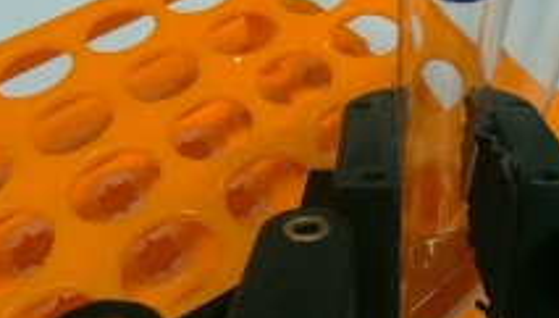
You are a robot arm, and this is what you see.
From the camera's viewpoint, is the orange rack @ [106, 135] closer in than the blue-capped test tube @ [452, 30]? nope
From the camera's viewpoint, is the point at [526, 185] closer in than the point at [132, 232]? yep
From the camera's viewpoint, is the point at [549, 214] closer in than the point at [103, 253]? yep
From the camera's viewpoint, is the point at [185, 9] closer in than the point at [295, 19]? nope
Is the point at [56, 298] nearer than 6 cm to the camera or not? nope
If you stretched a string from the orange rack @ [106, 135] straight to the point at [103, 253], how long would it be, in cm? 2.9 cm
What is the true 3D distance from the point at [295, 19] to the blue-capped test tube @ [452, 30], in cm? 9.1 cm
